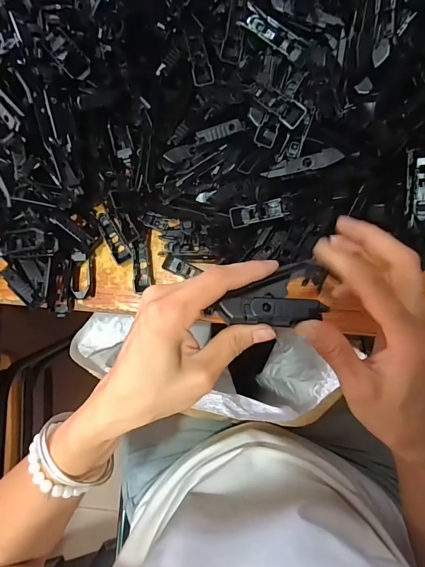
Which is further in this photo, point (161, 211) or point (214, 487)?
point (161, 211)

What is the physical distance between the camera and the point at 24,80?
12.56 inches

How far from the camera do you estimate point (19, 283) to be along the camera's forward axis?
1.199 ft

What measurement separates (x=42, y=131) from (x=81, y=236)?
0.325ft

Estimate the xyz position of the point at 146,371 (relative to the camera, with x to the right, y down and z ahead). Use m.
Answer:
(-0.038, 0.050, 0.204)

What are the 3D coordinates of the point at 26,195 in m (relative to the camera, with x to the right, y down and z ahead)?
(-0.181, -0.085, 0.349)

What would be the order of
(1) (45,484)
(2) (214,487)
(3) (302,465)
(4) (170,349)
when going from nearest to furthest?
(4) (170,349), (1) (45,484), (2) (214,487), (3) (302,465)

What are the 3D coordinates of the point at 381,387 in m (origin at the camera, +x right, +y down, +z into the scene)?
(0.099, 0.061, 0.210)

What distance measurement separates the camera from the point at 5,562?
9.80 inches

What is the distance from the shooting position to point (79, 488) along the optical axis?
10.01 inches

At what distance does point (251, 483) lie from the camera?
0.30 metres

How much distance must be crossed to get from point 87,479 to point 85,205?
0.27 m

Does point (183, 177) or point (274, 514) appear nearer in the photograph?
point (274, 514)

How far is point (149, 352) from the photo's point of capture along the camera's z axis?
20.1cm

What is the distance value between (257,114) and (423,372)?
0.816 ft

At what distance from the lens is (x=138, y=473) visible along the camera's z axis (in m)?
0.45

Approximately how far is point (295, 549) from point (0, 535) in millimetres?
205

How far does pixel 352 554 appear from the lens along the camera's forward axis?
0.670ft

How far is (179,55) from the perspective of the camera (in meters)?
0.34

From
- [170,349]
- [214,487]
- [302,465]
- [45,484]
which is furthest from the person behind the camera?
[302,465]

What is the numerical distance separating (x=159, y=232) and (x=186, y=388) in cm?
21.4

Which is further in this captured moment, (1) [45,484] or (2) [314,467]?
(2) [314,467]

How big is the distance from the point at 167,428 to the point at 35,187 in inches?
12.74
